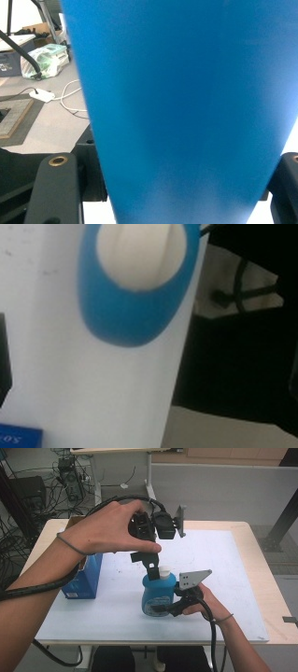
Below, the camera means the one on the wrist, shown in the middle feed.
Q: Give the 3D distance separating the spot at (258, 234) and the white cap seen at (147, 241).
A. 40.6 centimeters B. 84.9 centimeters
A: A
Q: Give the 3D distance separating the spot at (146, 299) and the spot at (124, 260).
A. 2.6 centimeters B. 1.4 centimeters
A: A
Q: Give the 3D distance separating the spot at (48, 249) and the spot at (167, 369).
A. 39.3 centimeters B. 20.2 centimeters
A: B
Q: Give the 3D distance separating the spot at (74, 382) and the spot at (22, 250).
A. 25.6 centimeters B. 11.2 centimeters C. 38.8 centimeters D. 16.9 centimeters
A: D
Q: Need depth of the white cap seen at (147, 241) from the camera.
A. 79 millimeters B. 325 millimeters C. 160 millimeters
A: C
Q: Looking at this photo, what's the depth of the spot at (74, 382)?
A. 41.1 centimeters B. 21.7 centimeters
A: A
